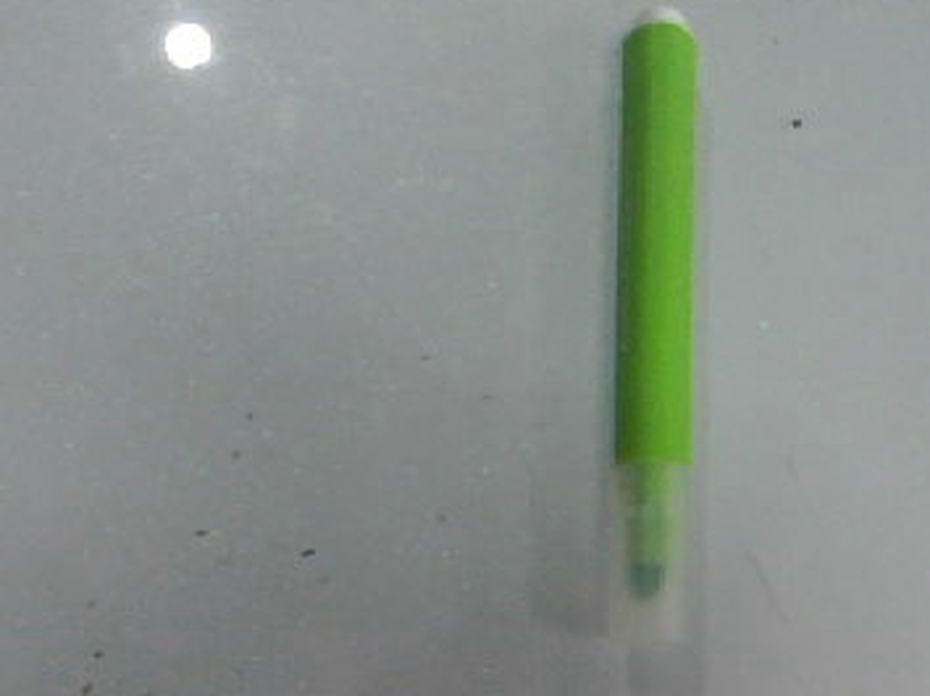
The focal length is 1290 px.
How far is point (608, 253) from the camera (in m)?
0.274
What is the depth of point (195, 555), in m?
0.262
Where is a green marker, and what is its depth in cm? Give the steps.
Pixel: (660, 56)
Endpoints: (651, 634), (659, 8)
Span in pixels = sqrt((659 - 651)^2 + (634 - 8)^2) = 626 px
Physical span: about 13.5 cm
Distance = focal length * physical span / span in pixels = 1290 * 13.5 / 626 = 27.8 cm
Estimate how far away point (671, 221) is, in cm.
26.9
